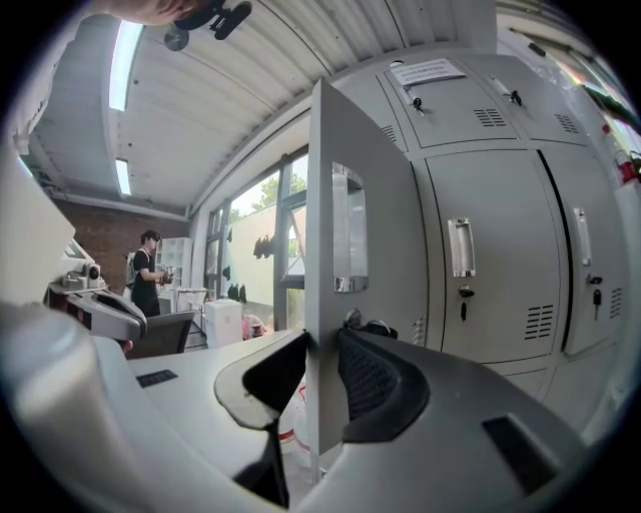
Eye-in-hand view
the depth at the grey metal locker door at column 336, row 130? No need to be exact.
12 centimetres
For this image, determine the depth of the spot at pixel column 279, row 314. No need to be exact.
140 centimetres
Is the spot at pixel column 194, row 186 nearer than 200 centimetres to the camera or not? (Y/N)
N
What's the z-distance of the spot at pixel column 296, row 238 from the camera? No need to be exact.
154 centimetres
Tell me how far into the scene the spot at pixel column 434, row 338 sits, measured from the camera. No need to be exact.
22 centimetres
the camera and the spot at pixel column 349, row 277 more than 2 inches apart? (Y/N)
Y
